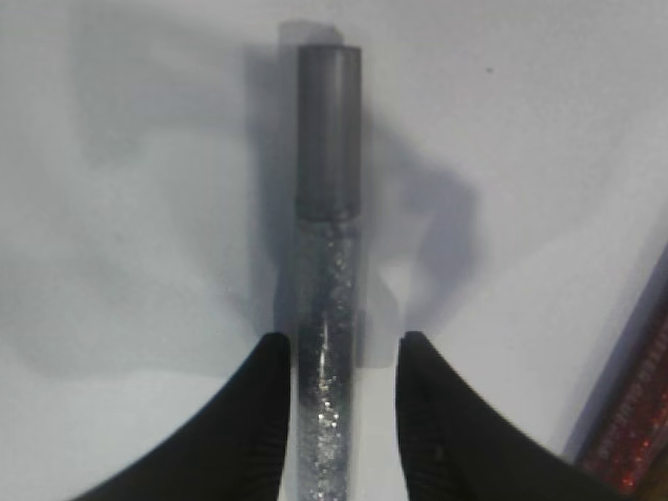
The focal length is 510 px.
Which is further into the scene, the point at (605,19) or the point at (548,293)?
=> the point at (548,293)
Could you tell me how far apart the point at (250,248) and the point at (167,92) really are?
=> 37mm
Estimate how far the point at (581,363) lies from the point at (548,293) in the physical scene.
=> 24mm
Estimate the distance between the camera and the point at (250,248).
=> 116mm
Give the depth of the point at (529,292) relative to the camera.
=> 128mm
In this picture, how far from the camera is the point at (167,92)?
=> 101mm
